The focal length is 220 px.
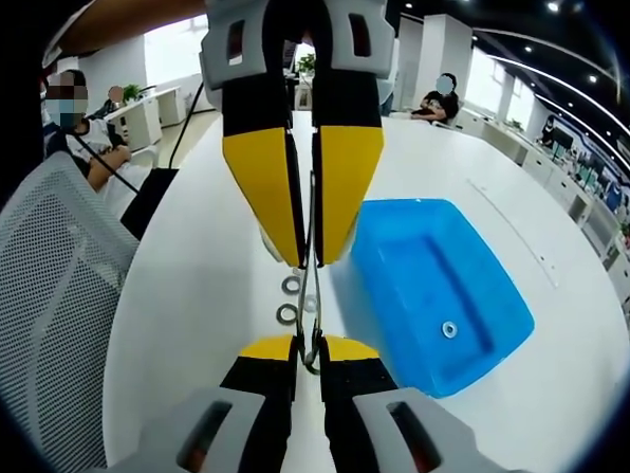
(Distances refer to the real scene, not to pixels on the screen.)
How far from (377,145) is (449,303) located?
0.602 feet

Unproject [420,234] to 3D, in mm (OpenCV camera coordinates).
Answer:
(120, -2, 236)

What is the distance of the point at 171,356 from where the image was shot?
0.423ft

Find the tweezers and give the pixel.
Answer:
(311, 283)

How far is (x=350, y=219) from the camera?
0.072 m

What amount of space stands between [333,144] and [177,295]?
185mm

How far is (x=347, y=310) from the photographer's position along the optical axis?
0.578 feet

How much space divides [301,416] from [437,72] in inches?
179.12

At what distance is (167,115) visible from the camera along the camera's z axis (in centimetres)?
293.5

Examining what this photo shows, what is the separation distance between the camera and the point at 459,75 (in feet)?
8.901

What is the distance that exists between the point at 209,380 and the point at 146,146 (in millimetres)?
3624

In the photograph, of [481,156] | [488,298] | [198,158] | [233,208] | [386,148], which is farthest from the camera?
[481,156]

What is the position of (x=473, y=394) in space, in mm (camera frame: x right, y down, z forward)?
(132, 131, 115)

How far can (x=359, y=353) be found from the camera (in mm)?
84

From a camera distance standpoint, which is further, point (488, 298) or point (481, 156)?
point (481, 156)

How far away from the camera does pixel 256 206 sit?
0.069 metres

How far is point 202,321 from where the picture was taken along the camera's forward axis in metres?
0.156

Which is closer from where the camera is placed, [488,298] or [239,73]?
[239,73]
